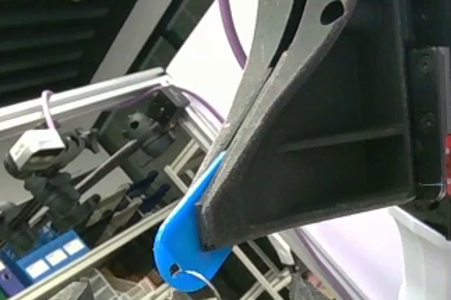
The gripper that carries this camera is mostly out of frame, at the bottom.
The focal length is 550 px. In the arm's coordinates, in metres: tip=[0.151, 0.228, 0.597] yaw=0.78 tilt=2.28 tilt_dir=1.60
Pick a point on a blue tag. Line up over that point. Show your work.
Blue tag: at (179, 253)
Spot straight below the gripper: (190, 293)
Error right in the picture ≈ 0.004 m
Error up in the picture ≈ -0.004 m
Picture right, in the arm's axes = (cos(yaw), sin(yaw)) = (cos(0.78), sin(0.78)) = (0.711, 0.703)
Picture up, in the arm's axes = (-sin(yaw), cos(yaw)) = (-0.703, 0.711)
Move = error right × picture right + error up × picture up = 0.004 × (0.711, 0.703) + (-0.004) × (-0.703, 0.711) = (0.006, 0.000) m
Goal = tip + move = (0.151, 0.228) + (0.006, 0.000) = (0.157, 0.228) m
Length of the move = √(0.006² + 0.000²) = 0.006 m
Already lined up (within 0.02 m)? 0.006 < 0.02, so yes
